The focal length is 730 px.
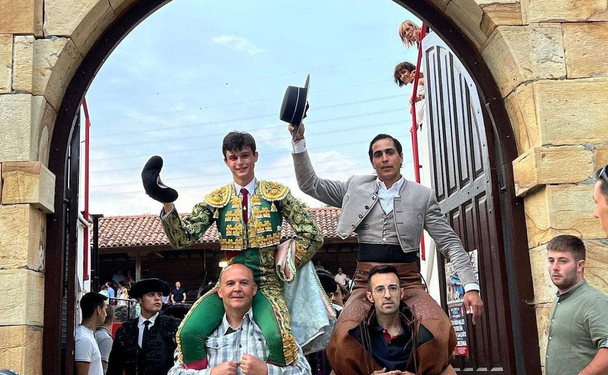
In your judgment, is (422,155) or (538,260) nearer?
(538,260)

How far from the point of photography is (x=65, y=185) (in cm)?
408

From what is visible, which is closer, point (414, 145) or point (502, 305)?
point (502, 305)

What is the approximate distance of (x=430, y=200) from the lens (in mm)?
4246

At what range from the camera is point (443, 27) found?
4.33 meters

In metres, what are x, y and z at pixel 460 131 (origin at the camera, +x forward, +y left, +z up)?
(5.56, -1.20, 0.43)

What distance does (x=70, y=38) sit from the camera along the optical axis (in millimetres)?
3963

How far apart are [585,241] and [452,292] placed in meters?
2.17

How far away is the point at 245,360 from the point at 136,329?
171cm

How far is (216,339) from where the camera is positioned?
3.65 metres

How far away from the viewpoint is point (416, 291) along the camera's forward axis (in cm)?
400

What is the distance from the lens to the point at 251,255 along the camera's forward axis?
13.0 ft

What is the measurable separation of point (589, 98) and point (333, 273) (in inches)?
623

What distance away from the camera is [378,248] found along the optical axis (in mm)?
4134

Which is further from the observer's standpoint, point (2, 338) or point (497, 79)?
point (497, 79)

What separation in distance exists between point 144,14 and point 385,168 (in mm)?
1692

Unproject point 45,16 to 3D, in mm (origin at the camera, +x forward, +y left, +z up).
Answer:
(3978, 1420, 941)

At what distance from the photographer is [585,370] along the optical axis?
118 inches

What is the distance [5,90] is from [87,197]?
373 cm

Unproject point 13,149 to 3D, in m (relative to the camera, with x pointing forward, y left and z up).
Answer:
(3.75, 1.51, 0.20)

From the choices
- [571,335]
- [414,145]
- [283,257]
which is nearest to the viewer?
[571,335]

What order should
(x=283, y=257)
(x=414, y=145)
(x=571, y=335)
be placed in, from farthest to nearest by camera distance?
(x=414, y=145)
(x=283, y=257)
(x=571, y=335)

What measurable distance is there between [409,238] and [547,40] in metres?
1.33
